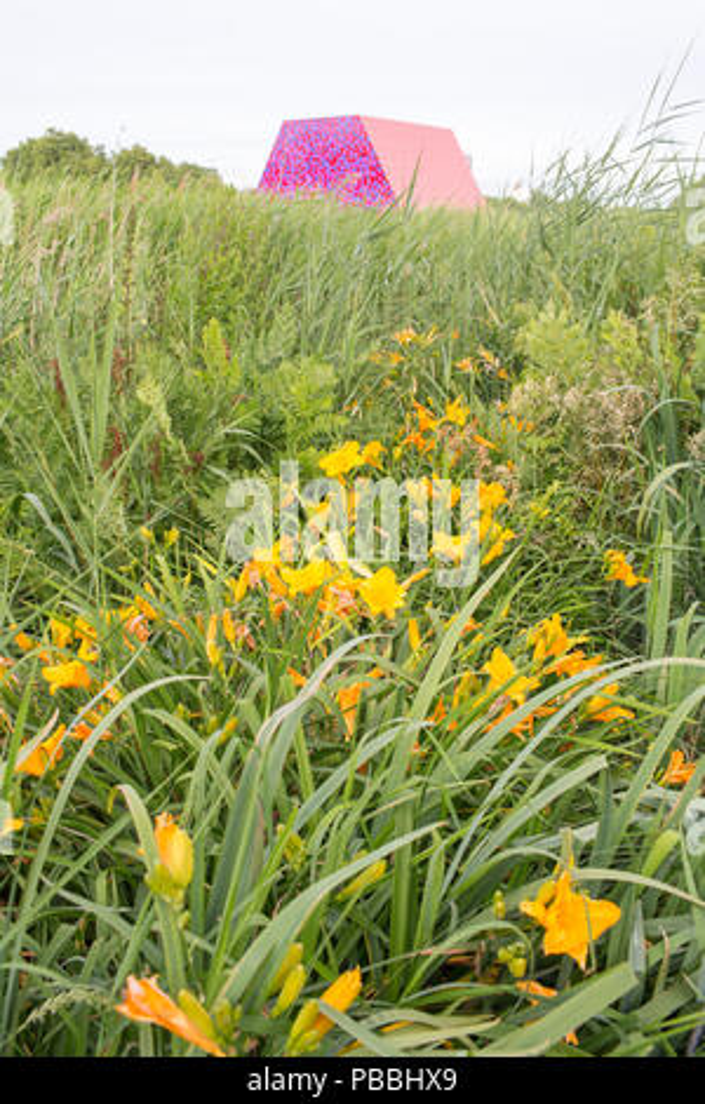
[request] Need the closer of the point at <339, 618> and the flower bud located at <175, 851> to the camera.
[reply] The flower bud located at <175, 851>.
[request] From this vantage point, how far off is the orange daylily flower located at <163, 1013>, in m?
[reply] Approximately 0.94m.
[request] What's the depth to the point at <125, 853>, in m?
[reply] Approximately 1.28m.
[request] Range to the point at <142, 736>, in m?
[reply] Approximately 1.35m.
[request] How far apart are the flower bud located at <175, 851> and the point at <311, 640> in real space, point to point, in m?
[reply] Approximately 0.50m.
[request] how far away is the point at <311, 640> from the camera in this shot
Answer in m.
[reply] Approximately 1.46m.
